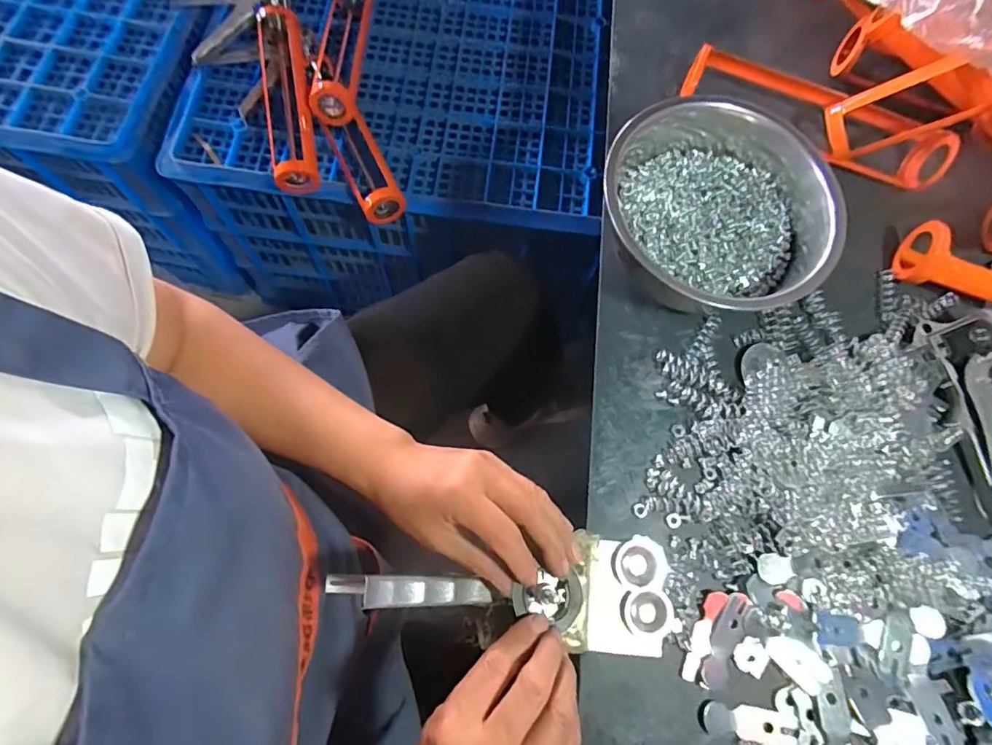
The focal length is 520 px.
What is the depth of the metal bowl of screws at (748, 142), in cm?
42.6
